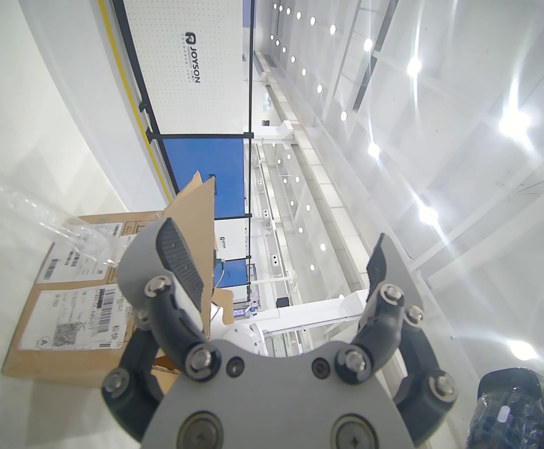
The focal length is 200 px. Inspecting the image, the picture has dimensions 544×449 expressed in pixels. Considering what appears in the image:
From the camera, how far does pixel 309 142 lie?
684.4cm

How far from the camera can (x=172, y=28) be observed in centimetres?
158.2

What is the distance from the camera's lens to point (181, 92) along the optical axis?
6.411ft

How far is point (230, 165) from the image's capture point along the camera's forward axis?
2613 mm

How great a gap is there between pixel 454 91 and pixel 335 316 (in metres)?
5.176

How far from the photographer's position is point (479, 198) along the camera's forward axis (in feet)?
9.883

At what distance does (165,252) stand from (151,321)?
30mm

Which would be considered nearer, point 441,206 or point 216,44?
point 216,44

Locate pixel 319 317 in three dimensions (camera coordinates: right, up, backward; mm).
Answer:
(1076, -2421, -5209)

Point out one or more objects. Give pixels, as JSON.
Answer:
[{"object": "clear plastic bag", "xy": [46, 213]}]

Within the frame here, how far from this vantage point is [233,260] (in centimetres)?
427.7

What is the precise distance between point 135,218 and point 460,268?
462.4cm

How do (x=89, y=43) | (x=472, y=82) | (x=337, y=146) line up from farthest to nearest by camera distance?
(x=337, y=146)
(x=472, y=82)
(x=89, y=43)

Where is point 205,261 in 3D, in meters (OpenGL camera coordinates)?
(-0.082, -0.043, -0.230)

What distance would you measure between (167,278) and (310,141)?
24.246ft

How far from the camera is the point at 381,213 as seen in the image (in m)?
4.672

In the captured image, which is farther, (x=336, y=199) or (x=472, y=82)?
(x=336, y=199)

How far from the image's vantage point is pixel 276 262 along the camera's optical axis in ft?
22.117
